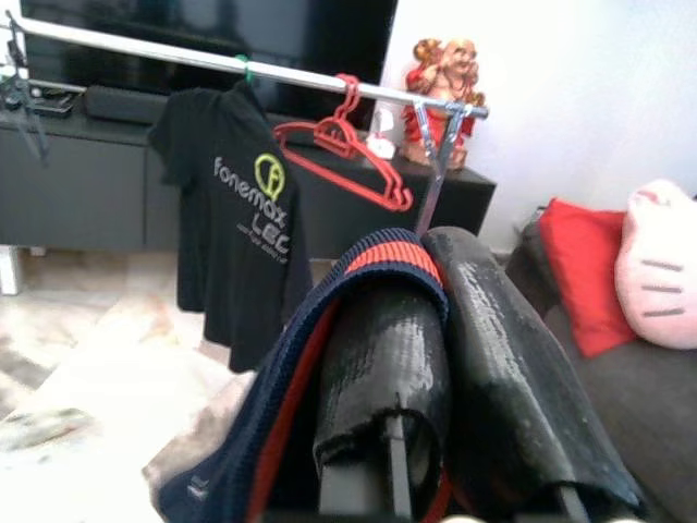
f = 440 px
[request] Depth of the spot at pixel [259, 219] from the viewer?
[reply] 78.8 cm.
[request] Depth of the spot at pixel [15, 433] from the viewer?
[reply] 96.2 cm.
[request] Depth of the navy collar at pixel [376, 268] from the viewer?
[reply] 6.4 cm.
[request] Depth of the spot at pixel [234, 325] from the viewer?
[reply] 90.6 cm.
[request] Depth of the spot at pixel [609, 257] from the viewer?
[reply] 100.7 cm.
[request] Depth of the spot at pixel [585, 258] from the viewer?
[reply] 102.1 cm.
